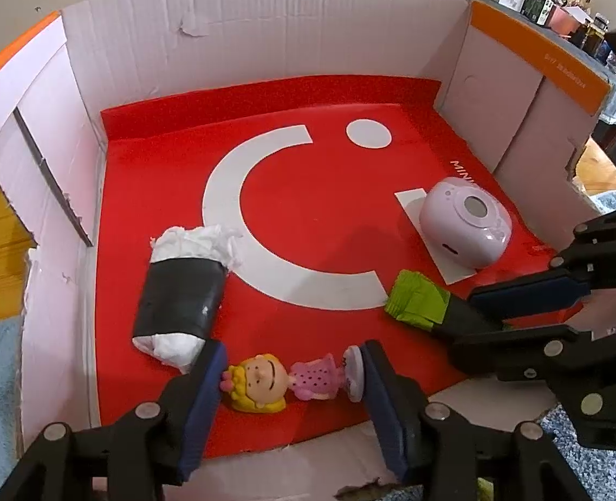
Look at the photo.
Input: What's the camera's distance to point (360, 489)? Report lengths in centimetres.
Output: about 7.0 centimetres
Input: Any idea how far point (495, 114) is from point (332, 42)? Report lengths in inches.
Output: about 4.8 inches
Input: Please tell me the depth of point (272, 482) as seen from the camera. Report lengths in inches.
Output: about 3.1 inches
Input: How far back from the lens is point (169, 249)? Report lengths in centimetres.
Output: about 12.9 centimetres
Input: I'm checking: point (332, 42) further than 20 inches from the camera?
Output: no
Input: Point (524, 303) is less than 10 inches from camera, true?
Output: yes
